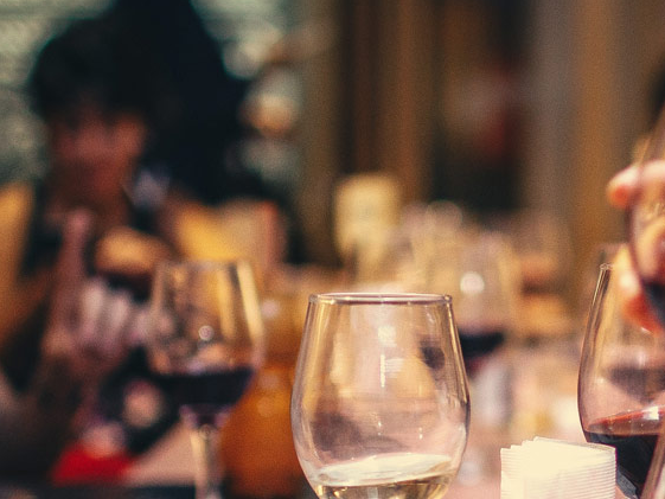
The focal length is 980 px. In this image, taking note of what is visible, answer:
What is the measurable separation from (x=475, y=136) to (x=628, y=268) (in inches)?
229

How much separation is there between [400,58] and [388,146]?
1.80ft

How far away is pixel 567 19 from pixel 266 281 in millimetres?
3910

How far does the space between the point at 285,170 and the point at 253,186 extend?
2.63 feet

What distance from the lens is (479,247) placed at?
1.36 metres

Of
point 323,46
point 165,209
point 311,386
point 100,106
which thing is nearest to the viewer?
point 311,386

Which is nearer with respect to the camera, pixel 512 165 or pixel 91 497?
pixel 91 497

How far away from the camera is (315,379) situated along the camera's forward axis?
0.65m

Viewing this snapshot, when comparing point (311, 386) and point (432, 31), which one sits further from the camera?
point (432, 31)

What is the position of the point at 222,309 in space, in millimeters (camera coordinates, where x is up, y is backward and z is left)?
(-59, -978, 105)

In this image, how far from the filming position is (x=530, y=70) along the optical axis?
5677 millimetres

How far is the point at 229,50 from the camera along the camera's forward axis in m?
6.04

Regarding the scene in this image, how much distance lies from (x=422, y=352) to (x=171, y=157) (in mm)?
5020

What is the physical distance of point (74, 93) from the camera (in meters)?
2.95

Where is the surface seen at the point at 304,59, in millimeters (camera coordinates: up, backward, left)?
(1174, -6156, 166)

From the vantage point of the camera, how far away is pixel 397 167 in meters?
6.18

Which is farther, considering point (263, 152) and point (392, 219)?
point (263, 152)

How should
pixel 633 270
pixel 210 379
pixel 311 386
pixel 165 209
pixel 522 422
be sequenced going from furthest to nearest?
pixel 165 209 → pixel 522 422 → pixel 210 379 → pixel 311 386 → pixel 633 270

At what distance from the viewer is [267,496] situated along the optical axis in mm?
1072

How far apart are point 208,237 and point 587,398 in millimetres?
3006

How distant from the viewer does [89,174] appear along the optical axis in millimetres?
2971

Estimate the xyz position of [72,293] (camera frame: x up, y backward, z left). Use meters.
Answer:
(-0.08, -1.86, 0.47)

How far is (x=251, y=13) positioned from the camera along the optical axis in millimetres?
6147
